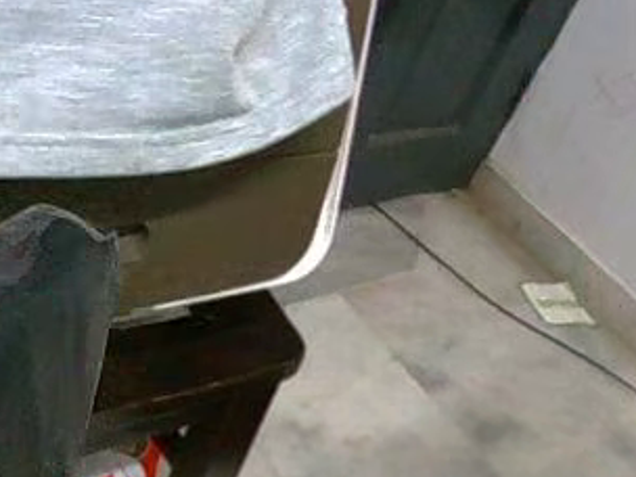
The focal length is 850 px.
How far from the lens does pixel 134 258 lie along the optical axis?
1.389 ft

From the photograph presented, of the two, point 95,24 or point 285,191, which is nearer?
point 95,24

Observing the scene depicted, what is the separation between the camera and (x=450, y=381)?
1256mm

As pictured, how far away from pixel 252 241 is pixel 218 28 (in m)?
0.146

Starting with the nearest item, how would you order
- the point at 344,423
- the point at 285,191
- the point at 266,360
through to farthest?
the point at 285,191
the point at 266,360
the point at 344,423

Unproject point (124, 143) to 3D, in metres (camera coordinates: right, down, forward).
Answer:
(-0.079, -0.039, 0.343)

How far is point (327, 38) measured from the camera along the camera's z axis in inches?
15.79

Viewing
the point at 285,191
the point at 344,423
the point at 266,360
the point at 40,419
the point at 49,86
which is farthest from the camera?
the point at 344,423

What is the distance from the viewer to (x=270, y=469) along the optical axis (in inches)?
41.08

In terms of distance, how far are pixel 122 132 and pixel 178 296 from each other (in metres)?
0.139

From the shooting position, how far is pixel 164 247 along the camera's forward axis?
43.1cm

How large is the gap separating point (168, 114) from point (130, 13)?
4.3cm

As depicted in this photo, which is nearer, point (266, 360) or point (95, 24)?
point (95, 24)

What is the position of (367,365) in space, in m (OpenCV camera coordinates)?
(0.071, 0.183, 1.224)

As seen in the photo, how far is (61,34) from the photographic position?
0.323 metres

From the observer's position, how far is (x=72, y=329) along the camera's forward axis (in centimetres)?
8.5

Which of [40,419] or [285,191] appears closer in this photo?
[40,419]

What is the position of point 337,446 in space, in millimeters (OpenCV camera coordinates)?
(26, 270, 1101)

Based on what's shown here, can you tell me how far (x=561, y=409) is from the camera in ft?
4.240

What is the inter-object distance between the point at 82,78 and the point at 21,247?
10.38 inches

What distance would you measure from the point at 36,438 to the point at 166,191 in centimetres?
33.7

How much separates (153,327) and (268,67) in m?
0.258

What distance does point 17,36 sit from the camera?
0.316 m
